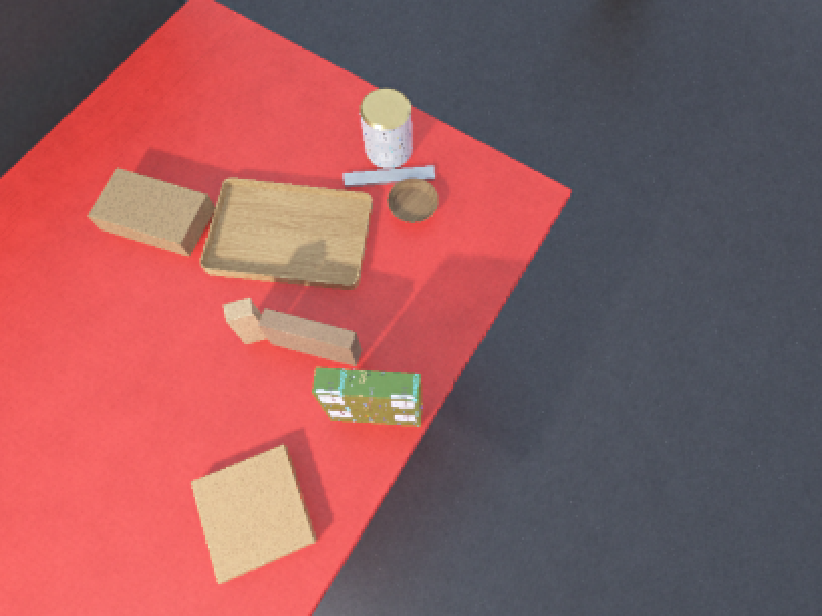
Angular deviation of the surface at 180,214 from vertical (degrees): 89°
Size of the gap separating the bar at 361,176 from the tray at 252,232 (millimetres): 16 mm
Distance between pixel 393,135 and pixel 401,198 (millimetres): 101 mm
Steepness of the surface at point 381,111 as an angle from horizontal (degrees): 0°
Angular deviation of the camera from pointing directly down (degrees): 20°
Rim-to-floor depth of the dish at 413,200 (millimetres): 14 mm
